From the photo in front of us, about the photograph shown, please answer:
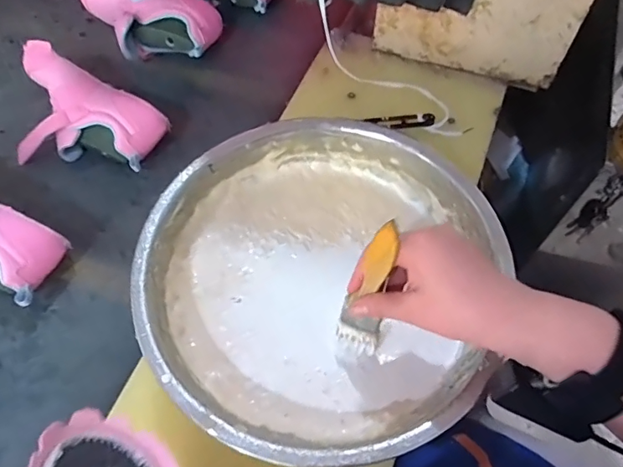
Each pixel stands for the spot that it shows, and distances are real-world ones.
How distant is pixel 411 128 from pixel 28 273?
493mm

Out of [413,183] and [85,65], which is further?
[85,65]

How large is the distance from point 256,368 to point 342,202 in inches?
8.01

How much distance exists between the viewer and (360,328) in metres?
0.43

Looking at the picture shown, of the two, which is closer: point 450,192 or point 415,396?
point 415,396

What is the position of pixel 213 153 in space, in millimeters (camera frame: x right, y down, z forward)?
(-103, -83, 510)

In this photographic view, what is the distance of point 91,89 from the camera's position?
2.156 ft

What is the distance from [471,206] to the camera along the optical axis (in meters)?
0.48

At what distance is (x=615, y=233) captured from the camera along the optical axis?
101.6 centimetres

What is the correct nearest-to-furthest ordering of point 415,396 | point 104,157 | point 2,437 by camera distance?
1. point 415,396
2. point 2,437
3. point 104,157

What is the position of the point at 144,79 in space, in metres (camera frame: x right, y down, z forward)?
(-0.264, -0.244, 0.772)

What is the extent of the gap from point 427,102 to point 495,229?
0.869ft

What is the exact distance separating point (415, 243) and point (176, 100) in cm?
52.3

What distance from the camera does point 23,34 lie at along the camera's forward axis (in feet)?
2.74

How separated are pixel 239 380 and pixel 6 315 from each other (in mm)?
314

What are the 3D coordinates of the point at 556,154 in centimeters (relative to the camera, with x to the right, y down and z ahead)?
(58.9, -19.0, 117.5)

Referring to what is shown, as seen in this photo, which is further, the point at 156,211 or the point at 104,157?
the point at 104,157

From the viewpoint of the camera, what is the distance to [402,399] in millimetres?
438

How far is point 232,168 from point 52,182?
0.940 feet

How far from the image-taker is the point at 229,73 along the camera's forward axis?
783mm

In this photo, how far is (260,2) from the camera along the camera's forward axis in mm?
826

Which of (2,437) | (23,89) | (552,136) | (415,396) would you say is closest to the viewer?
(415,396)

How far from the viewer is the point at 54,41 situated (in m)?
0.83
